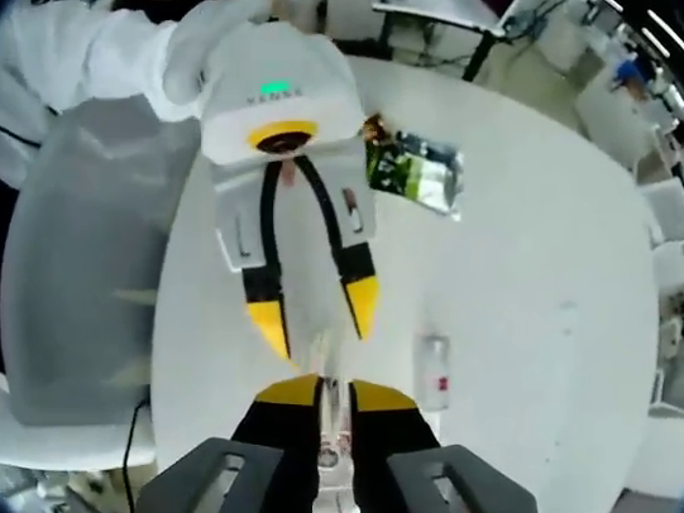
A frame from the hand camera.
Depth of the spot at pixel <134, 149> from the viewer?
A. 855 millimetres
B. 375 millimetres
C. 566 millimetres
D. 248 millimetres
D
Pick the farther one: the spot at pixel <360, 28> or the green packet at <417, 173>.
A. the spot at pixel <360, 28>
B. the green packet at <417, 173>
A
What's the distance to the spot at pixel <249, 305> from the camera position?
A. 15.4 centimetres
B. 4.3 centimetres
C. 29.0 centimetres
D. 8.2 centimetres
A
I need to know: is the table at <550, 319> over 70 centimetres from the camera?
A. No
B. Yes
A
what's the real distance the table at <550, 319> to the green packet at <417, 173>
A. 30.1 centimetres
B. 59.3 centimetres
A
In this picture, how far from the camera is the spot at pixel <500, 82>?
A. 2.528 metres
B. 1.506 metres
B
